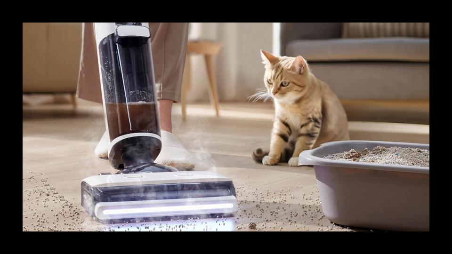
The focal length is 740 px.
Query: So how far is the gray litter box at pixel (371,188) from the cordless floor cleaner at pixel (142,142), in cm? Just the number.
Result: 48
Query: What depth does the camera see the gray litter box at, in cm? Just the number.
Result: 138
